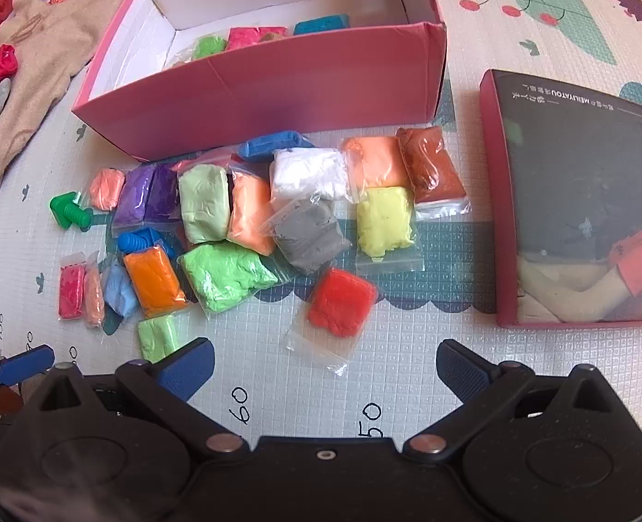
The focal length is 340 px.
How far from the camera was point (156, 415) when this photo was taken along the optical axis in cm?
6.3

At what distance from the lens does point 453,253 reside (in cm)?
23.9

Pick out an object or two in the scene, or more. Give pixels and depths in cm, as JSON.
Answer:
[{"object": "red bag", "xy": [342, 302], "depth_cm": 23.5}, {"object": "box lid", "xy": [593, 205], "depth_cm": 19.3}, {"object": "blue bag", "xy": [323, 25], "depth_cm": 26.0}]

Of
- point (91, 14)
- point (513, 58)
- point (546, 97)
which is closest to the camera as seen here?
point (546, 97)

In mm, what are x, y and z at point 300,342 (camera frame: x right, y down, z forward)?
(-15, 59, 246)

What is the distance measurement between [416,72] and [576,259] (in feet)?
0.554

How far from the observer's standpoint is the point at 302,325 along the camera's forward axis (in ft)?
0.816

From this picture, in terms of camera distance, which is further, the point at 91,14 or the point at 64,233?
the point at 91,14

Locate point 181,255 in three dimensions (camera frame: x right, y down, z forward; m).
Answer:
(-0.108, -0.004, 0.251)

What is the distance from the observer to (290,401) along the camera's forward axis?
0.239 metres

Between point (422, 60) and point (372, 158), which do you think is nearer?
point (422, 60)

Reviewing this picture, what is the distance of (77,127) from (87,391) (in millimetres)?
448

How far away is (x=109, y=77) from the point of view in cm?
24.3

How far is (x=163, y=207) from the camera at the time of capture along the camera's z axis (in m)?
0.275

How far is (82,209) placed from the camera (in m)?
0.311

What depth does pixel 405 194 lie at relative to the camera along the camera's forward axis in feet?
0.800

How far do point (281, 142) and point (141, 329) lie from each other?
19.0 cm

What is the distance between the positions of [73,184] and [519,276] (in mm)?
460
